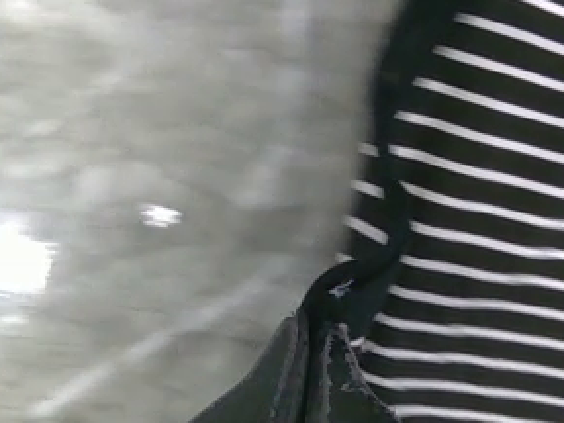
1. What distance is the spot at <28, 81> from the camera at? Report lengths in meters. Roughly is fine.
About 0.19 meters from the camera.
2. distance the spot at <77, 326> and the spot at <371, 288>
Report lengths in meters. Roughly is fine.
Looks like 0.08 meters.
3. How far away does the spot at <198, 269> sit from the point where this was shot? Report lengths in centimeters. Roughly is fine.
21 centimeters, roughly.
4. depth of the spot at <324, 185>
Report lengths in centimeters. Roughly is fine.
Estimated at 21 centimeters.
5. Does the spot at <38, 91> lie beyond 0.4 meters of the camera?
No
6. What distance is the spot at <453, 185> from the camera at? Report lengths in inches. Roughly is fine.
Approximately 8 inches.
